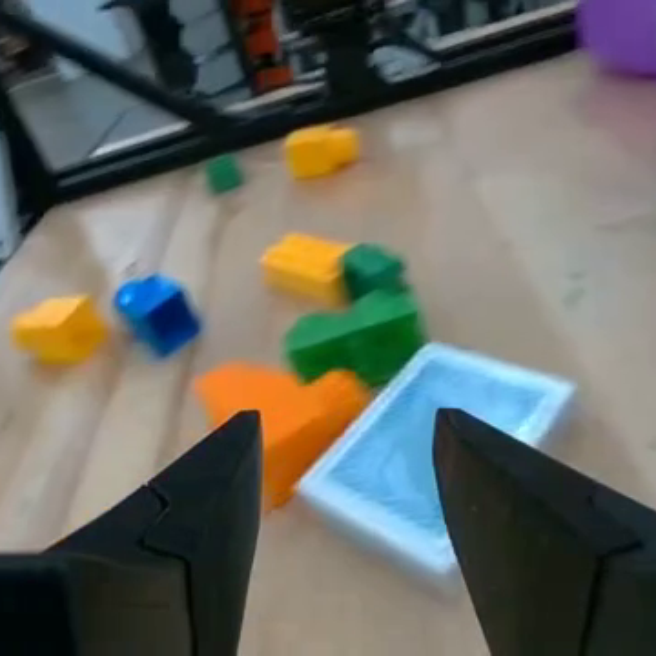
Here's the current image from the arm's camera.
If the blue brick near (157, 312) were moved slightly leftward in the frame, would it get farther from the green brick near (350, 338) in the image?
yes

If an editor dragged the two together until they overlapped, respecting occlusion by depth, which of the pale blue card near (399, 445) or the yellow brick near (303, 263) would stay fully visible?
the pale blue card

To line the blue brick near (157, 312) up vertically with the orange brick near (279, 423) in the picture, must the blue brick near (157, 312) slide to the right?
yes

